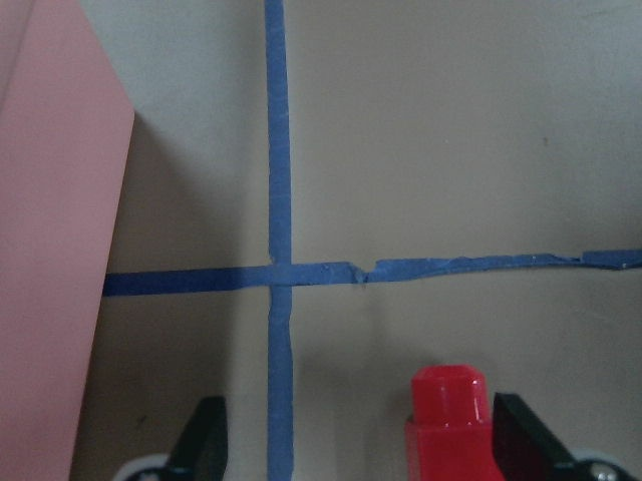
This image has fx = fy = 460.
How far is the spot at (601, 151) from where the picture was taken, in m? 0.219 m
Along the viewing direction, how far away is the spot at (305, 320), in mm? 199 mm
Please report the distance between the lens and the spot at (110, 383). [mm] 193 mm
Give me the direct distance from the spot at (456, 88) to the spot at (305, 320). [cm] 13.6 cm
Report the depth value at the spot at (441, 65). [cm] 23.5 cm
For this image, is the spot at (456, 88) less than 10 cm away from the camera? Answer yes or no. no
